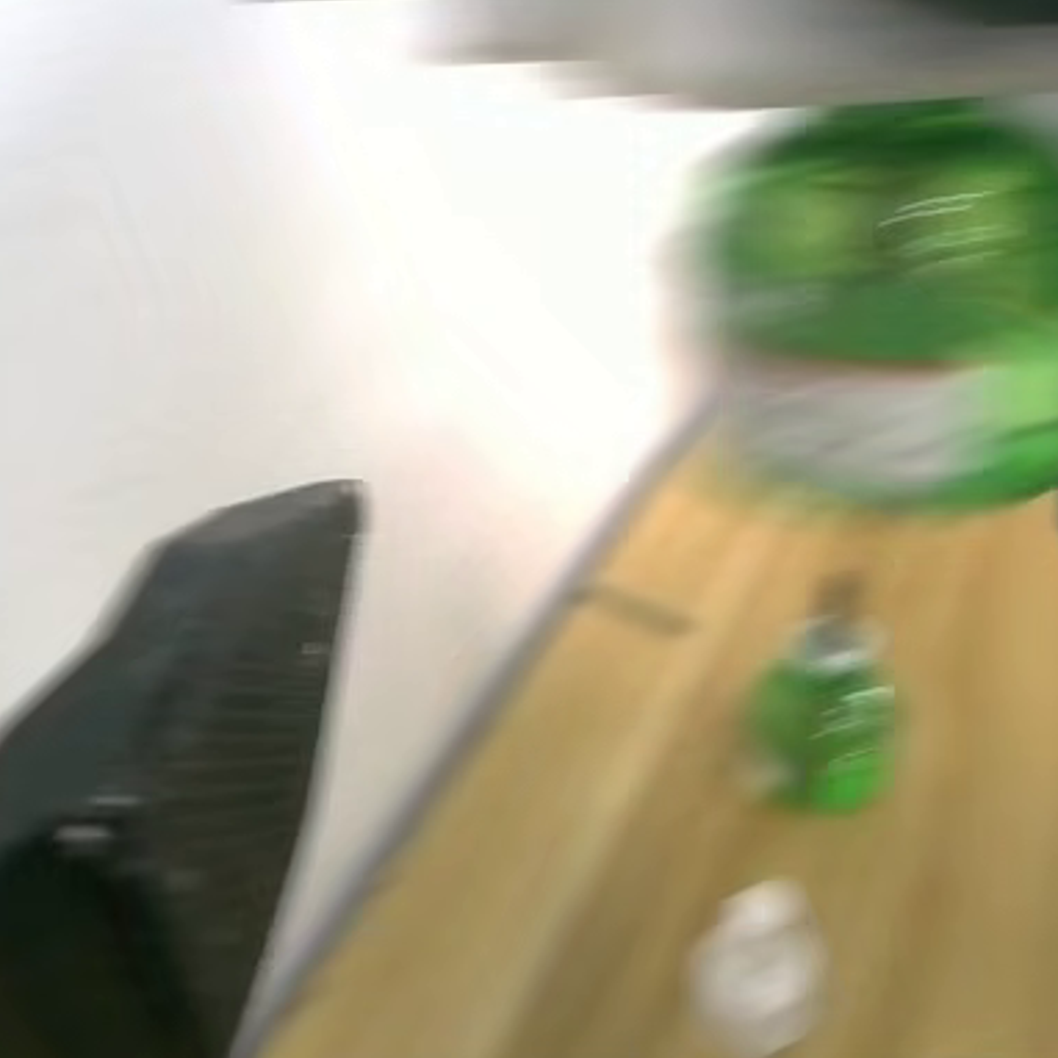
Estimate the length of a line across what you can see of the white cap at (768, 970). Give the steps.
Physical size ≈ 3.3 cm
Edge pixels: (691, 970), (823, 970)
Size in the image = 823 - 691 = 132 px
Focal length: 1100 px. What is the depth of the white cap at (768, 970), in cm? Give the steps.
Depth = focal length · physical size / size in the image = 1100 · 3.3 / 132 = 27.5 cm
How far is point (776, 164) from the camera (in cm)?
10.0
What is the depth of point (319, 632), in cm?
8.7
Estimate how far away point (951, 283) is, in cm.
10.0
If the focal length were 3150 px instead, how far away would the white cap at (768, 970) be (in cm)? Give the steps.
Depth = focal length · physical size / size in the image = 3150 · 3.3 / 132 = 78.8 cm
